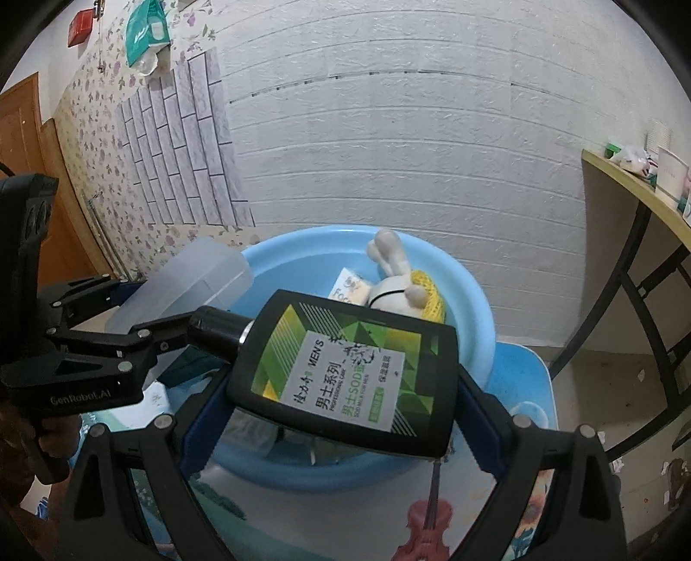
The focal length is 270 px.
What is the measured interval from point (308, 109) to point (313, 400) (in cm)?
62.2

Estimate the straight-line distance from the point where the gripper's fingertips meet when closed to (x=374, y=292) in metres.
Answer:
0.101

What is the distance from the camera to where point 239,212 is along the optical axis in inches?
30.37

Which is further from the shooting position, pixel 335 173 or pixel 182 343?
pixel 335 173

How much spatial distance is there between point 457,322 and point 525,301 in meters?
0.635

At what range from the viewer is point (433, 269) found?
9.08 inches

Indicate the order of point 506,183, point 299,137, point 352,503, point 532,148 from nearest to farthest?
point 352,503, point 532,148, point 506,183, point 299,137

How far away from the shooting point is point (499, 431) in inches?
2.47

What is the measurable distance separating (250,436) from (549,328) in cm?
91.5

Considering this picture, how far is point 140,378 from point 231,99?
0.724m

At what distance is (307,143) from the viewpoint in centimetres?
56.6

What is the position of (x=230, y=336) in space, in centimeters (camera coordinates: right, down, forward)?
(-4.8, 1.9, 10.5)

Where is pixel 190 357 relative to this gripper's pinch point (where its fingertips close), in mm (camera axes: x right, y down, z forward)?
(-101, 7, 21)

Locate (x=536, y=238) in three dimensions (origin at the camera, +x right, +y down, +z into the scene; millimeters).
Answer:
(481, -131, 522)

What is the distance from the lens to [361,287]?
0.263 m

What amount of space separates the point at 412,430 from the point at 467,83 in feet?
1.928

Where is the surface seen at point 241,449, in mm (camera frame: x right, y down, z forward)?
(-53, 83, 113)

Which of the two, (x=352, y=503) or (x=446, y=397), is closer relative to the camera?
(x=446, y=397)

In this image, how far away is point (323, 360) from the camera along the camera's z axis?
98mm

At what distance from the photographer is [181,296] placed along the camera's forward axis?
13.8 cm

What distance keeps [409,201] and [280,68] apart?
0.454 meters

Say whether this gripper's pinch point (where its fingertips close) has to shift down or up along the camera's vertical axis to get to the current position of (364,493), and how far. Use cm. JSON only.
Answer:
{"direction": "down", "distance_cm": 12.0}

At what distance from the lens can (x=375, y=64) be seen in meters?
0.395

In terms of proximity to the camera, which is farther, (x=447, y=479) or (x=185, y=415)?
(x=447, y=479)

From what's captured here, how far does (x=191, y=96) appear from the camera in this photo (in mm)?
521

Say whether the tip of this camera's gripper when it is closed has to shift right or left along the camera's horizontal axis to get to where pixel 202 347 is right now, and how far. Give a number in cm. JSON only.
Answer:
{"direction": "left", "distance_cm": 6.6}

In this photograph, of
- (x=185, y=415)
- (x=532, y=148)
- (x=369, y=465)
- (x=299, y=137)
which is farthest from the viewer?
(x=299, y=137)
